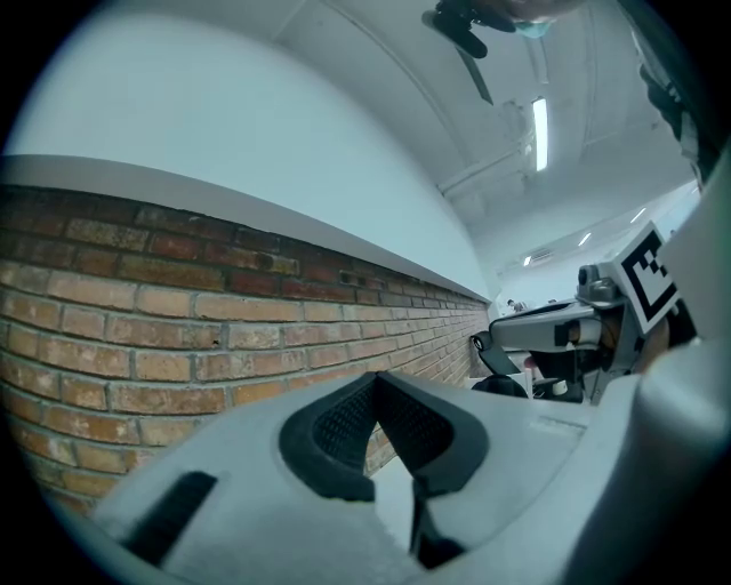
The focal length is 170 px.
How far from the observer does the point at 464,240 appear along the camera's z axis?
2.025 metres

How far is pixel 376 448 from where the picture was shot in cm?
41.7

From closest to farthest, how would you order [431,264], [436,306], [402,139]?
1. [431,264]
2. [436,306]
3. [402,139]

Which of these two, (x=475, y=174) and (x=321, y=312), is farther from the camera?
(x=475, y=174)

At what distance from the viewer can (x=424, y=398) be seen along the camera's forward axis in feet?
0.227

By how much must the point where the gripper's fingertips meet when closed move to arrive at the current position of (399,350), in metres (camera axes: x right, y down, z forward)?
(0.105, 0.179, 0.527)

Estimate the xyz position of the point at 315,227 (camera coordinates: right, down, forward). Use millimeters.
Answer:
(-124, -143, 375)

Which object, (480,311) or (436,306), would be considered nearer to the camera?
(436,306)

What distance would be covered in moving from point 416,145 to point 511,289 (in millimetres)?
4488

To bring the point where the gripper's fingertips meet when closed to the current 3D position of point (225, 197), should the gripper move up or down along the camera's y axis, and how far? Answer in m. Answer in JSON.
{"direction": "up", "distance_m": 0.218}

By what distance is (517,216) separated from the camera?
96.93 inches

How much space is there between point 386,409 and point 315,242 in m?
0.426

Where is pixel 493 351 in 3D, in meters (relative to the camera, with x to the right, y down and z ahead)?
(1.098, 0.545, 1.288)

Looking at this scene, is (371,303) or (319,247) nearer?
(319,247)

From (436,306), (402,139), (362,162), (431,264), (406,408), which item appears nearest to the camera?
(406,408)

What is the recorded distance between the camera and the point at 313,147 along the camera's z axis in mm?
405

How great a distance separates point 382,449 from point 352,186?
0.830 meters

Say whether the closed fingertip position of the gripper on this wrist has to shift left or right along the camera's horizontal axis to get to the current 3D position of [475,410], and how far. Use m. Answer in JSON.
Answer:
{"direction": "right", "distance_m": 0.035}

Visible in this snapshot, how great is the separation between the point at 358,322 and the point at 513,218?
3636mm

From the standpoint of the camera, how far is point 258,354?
12.11 inches

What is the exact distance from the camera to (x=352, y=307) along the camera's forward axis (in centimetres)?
53.6

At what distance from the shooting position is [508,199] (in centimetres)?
255.0

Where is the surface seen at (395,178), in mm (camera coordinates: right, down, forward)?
(138, -592, 820)

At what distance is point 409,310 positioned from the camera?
0.778 metres

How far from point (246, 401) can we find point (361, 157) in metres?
0.868

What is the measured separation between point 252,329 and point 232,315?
51mm

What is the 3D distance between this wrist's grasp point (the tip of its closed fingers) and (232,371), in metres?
0.325
